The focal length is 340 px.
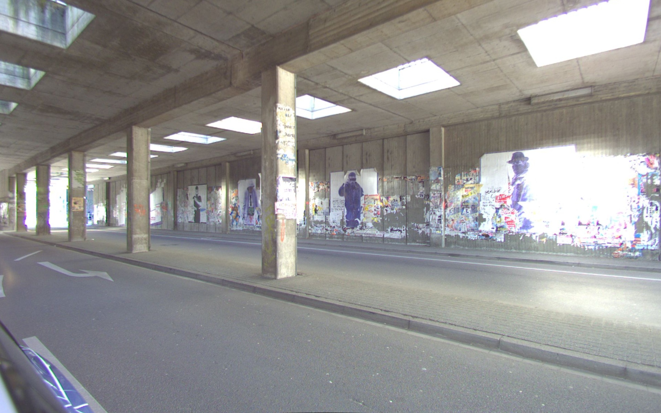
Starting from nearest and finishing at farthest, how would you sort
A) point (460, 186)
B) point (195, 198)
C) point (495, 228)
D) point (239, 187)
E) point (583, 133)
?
point (583, 133)
point (495, 228)
point (460, 186)
point (239, 187)
point (195, 198)

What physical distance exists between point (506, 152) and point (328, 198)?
8.00m

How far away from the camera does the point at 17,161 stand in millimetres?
22533

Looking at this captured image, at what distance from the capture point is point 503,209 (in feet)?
38.3

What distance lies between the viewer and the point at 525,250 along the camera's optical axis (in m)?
11.2

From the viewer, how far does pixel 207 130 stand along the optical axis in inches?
579

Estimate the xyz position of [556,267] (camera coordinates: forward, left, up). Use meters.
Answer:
(8.91, -5.99, -1.58)

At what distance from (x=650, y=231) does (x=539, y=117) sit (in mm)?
4284

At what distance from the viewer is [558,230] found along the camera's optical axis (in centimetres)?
1069

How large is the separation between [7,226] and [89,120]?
75.1 feet

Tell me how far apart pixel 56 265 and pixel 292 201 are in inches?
304

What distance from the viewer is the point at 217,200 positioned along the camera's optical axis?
75.7ft

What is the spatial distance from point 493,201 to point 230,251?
31.5 feet

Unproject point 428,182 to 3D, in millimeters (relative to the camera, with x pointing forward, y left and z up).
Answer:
(13460, -4050, 850)

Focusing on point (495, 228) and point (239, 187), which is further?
point (239, 187)

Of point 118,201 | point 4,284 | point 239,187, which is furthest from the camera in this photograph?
point 118,201

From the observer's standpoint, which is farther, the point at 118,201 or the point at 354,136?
the point at 118,201

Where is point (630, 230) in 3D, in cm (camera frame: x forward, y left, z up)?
(958, -852, -68)

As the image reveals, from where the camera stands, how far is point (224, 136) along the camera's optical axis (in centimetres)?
1587

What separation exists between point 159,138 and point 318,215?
8.26 m

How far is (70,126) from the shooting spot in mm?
13624

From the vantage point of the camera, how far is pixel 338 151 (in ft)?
53.7
